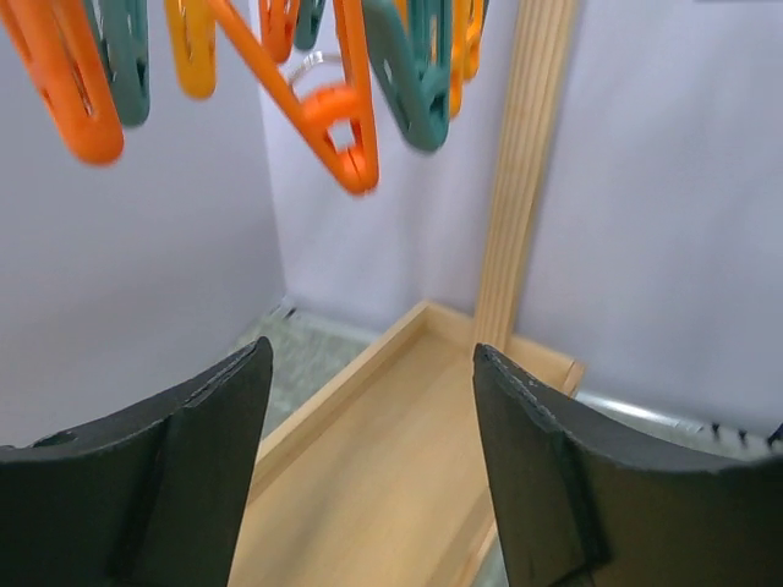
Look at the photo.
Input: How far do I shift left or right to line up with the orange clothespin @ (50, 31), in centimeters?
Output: Probably 7.7cm left.
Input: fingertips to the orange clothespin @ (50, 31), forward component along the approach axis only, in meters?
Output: Approx. 0.041m.
